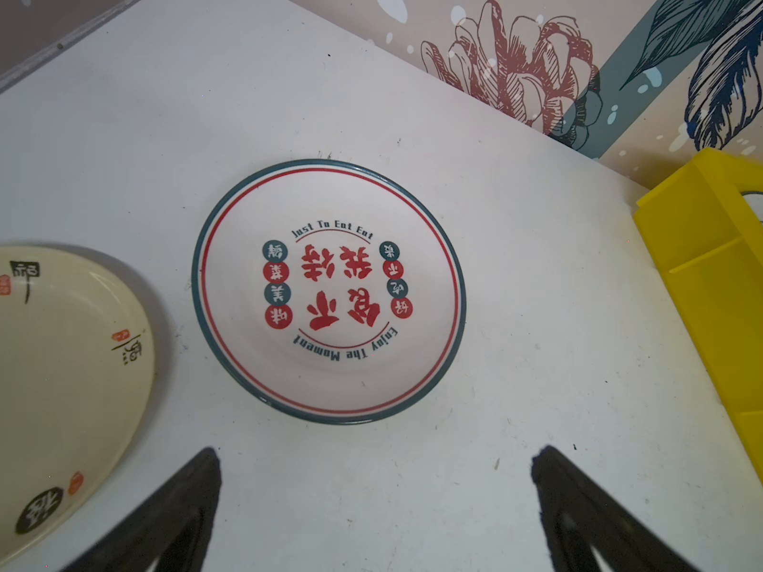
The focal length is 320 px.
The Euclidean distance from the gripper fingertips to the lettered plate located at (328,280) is 16.6 cm.
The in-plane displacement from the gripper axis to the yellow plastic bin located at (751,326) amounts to 36.8 cm right and 9.0 cm down.
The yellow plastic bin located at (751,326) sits 42.5 cm from the gripper's fingertips.
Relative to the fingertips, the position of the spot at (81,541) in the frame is lower.
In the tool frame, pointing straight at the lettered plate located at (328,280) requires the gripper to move down.
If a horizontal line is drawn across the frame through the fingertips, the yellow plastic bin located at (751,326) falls above it.
